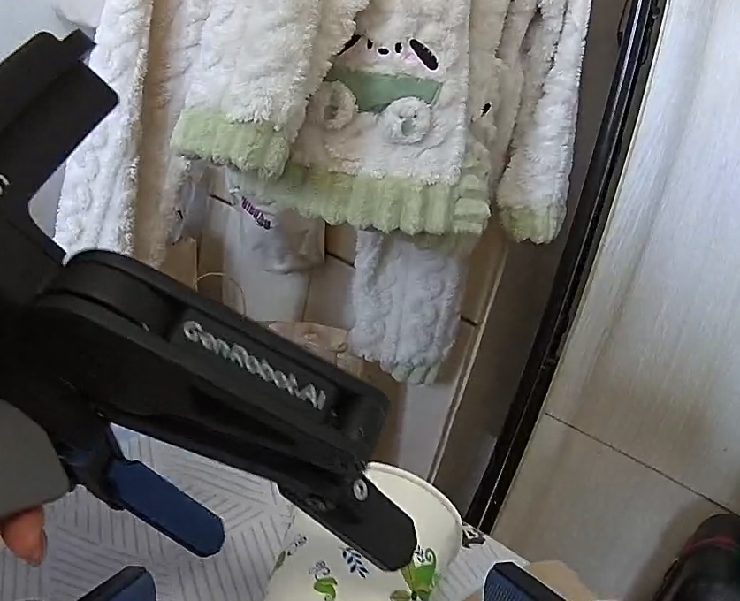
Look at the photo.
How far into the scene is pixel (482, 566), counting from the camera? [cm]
30.2 cm
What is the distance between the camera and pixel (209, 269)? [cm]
147.0 cm
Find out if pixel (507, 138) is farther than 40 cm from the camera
Yep
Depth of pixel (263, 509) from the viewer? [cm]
30.5 cm
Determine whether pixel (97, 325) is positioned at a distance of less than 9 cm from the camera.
Nope
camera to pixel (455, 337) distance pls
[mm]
1105 mm
